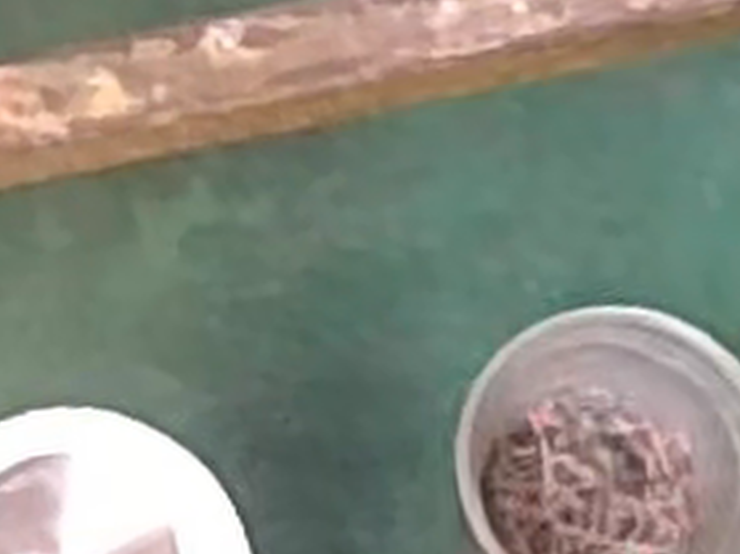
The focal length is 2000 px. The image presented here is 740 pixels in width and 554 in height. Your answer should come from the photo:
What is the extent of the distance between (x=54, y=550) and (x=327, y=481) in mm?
223

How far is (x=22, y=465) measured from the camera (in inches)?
20.07

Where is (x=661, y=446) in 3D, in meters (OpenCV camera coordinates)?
(0.101, 0.059, 0.713)

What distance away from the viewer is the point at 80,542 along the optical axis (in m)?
0.501

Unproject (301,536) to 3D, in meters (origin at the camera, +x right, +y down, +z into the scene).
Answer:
(-0.025, 0.092, 0.711)

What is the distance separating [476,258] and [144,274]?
122 millimetres

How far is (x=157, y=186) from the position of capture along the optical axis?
743 mm

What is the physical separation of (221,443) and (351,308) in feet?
0.232

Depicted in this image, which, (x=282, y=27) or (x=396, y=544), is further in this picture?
(x=396, y=544)

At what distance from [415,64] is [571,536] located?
193 mm

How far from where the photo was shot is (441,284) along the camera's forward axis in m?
0.744

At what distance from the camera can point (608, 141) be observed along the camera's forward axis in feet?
2.554

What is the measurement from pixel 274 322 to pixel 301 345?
0.013 meters

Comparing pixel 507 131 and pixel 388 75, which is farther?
pixel 507 131

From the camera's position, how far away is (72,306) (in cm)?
72.8

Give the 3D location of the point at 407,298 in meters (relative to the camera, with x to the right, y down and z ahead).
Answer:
(0.013, 0.008, 0.742)

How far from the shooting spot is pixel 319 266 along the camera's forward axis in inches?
29.35

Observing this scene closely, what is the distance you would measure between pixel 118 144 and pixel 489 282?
196 millimetres

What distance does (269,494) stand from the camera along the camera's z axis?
2.346ft

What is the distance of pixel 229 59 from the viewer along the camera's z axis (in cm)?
58.8
